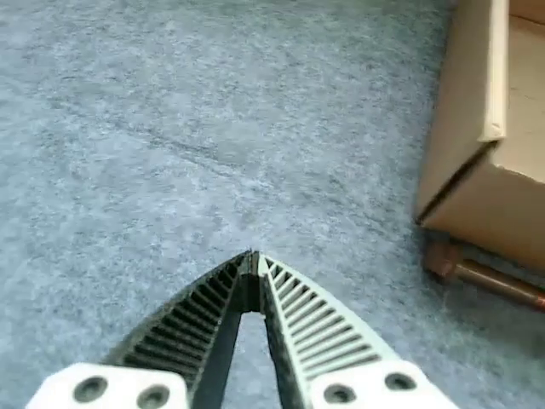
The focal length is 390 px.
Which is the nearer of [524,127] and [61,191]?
[61,191]

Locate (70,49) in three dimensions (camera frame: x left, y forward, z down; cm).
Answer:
(10.1, 19.9, -7.7)

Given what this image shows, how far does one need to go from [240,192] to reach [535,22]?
0.215 metres

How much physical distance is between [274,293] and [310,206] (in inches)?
2.96

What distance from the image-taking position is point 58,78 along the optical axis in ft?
0.626

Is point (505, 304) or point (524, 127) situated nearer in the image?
point (505, 304)

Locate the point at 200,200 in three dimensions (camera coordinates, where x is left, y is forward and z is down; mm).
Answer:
(29, 171, 0)

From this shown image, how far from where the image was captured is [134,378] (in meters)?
0.072

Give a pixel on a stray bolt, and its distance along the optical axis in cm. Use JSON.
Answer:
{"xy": [489, 279], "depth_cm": 15.9}

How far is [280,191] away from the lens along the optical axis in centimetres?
17.6

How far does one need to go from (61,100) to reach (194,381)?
161mm

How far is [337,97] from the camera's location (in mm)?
203

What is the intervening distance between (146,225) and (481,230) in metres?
0.137

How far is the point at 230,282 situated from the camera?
0.112 metres

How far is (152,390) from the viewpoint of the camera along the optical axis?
71 millimetres

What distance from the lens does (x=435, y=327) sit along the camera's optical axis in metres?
0.158

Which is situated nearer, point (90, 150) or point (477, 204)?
point (477, 204)

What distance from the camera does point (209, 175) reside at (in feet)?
0.578
